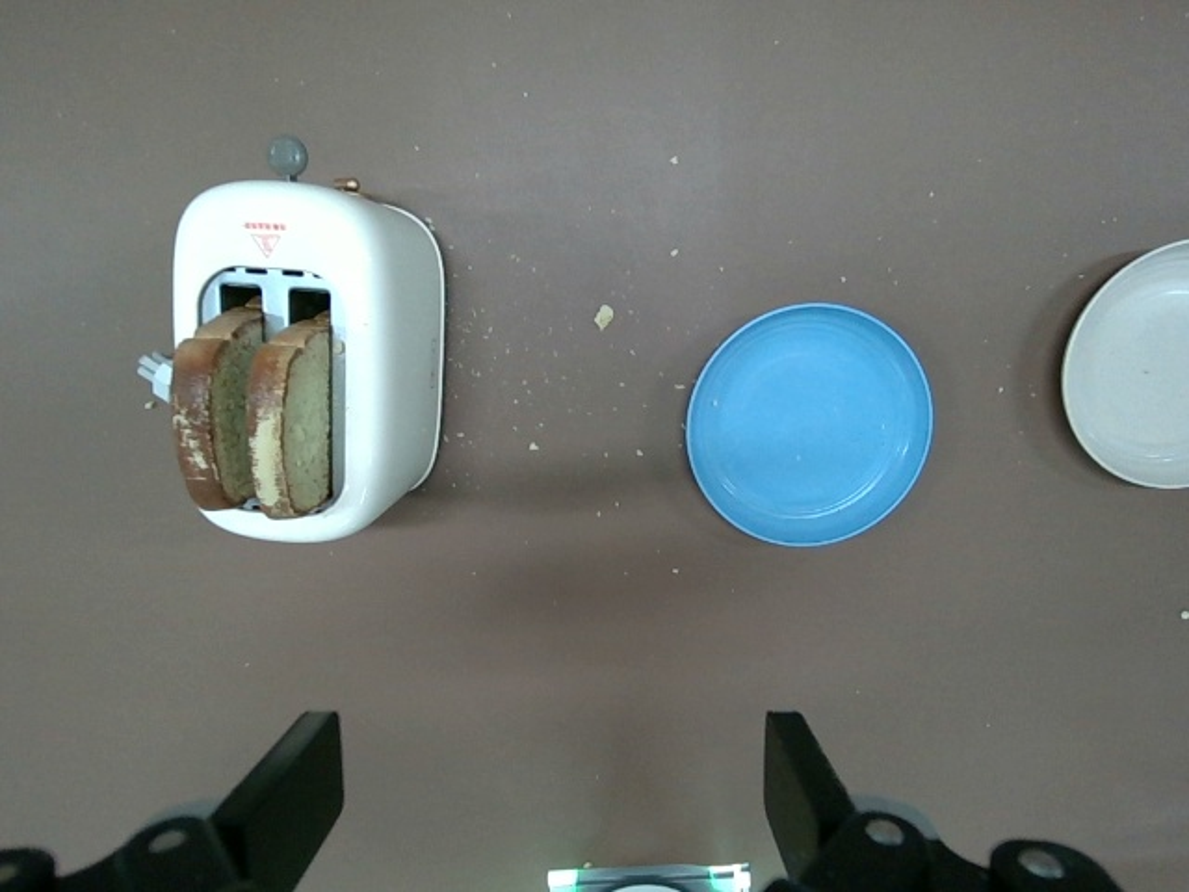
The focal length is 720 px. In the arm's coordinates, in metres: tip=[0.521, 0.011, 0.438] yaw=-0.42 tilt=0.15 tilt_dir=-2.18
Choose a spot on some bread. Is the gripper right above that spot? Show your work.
Bread: pixel (212, 363)
Where the gripper would land: (602, 402)
Gap right in the image ≈ -0.194 m
Gap up in the image ≈ 0.061 m
Image right, in the arm's axes = (cos(yaw), sin(yaw)) = (cos(-0.42), sin(-0.42)) = (0.913, -0.408)
Image up, in the arm's axes = (-sin(yaw), cos(yaw)) = (0.408, 0.913)
Move = gap right · image right + gap up · image up = -0.194 · (0.913, -0.408) + 0.061 · (0.408, 0.913) = (-0.152, 0.135) m
Goal = tip + move = (0.521, 0.011) + (-0.152, 0.135) = (0.369, 0.146) m
Distance to move = √((-0.152)² + 0.135²) = 0.203 m
Lined up (within 0.02 m)? 0.203 ≥ 0.02, so no
